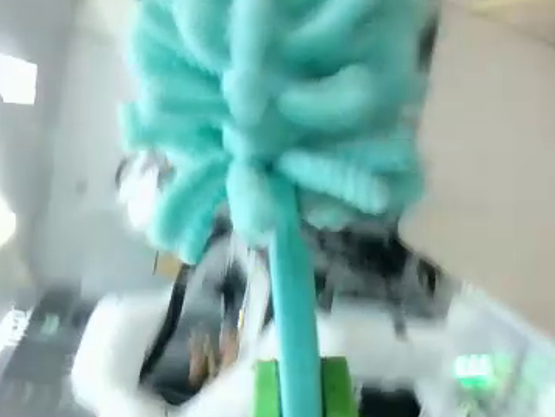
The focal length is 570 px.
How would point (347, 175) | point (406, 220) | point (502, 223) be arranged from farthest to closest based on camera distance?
point (406, 220)
point (502, 223)
point (347, 175)

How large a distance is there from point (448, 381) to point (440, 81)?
1.774 feet

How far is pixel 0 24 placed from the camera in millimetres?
3378

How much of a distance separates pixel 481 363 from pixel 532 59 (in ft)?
1.601

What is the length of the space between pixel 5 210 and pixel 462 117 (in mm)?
4150

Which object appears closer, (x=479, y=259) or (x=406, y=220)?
(x=479, y=259)

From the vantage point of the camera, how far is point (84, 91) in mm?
6160

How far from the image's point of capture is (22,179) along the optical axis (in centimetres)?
458.6

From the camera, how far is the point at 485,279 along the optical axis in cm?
81.0

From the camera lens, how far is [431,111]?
105.4 cm

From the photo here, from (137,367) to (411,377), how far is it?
44.9 centimetres

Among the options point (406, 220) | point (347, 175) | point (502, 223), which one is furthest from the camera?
point (406, 220)

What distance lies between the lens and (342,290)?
2.390m

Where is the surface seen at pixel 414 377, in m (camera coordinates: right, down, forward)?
(0.228, 0.273, 0.883)

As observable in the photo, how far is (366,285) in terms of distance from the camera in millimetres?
2414

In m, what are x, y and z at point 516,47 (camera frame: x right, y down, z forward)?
(0.364, -0.245, 0.786)

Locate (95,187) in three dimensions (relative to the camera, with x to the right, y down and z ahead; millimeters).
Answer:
(-2150, -264, 6471)

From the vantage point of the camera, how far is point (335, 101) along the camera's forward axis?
0.128m

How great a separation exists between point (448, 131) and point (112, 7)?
5.858 meters

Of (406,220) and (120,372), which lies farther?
(406,220)

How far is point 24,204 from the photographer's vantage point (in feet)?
15.594

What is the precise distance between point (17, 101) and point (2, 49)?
636 mm
